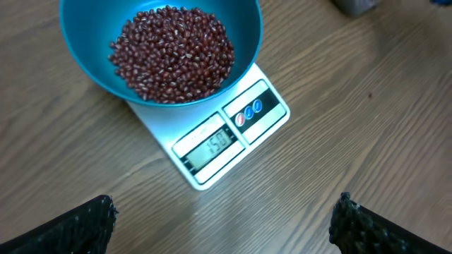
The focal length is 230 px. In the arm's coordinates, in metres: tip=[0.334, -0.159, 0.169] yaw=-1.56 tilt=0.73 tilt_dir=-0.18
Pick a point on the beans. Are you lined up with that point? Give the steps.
Beans: pixel (174, 51)
Going straight down, the gripper lands at: (199, 195)
Gap right in the picture ≈ -0.035 m
Gap up in the picture ≈ 0.144 m
Picture right, in the arm's axes = (cos(yaw), sin(yaw)) = (cos(-1.56), sin(-1.56)) = (0.011, -1.000)
Picture up, in the arm's axes = (-sin(yaw), cos(yaw)) = (1.000, 0.011)
Move = gap right × picture right + gap up × picture up = -0.035 × (0.011, -1.000) + 0.144 × (1.000, 0.011) = (0.144, 0.037) m
New position = tip + move = (0.334, -0.159) + (0.144, 0.037) = (0.478, -0.122) m
Length of the move = √(0.144² + 0.037²) = 0.149 m
Lined up (within 0.02 m)? 0.149 ≥ 0.02, so no
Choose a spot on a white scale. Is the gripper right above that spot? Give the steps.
White scale: pixel (234, 137)
Going straight down, the gripper lands at: (199, 195)
Gap right in the picture ≈ 0.037 m
Gap up in the picture ≈ 0.066 m
Picture right, in the arm's axes = (cos(yaw), sin(yaw)) = (cos(-1.56), sin(-1.56)) = (0.011, -1.000)
Picture up, in the arm's axes = (-sin(yaw), cos(yaw)) = (1.000, 0.011)
Move = gap right × picture right + gap up × picture up = 0.037 × (0.011, -1.000) + 0.066 × (1.000, 0.011) = (0.066, -0.036) m
New position = tip + move = (0.334, -0.159) + (0.066, -0.036) = (0.400, -0.195) m
Length of the move = √(0.066² + (-0.036)²) = 0.075 m
Lined up (within 0.02 m)? 0.075 ≥ 0.02, so no
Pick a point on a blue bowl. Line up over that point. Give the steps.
Blue bowl: pixel (246, 25)
Going straight down, the gripper lands at: (199, 195)
Gap right in the picture ≈ 0.036 m
Gap up in the picture ≈ 0.170 m
Picture right, in the arm's axes = (cos(yaw), sin(yaw)) = (cos(-1.56), sin(-1.56)) = (0.011, -1.000)
Picture up, in the arm's axes = (-sin(yaw), cos(yaw)) = (1.000, 0.011)
Move = gap right × picture right + gap up × picture up = 0.036 × (0.011, -1.000) + 0.170 × (1.000, 0.011) = (0.170, -0.034) m
New position = tip + move = (0.334, -0.159) + (0.170, -0.034) = (0.504, -0.193) m
Length of the move = √(0.170² + (-0.034)²) = 0.173 m
Already lined up (within 0.02 m)? 0.173 ≥ 0.02, so no
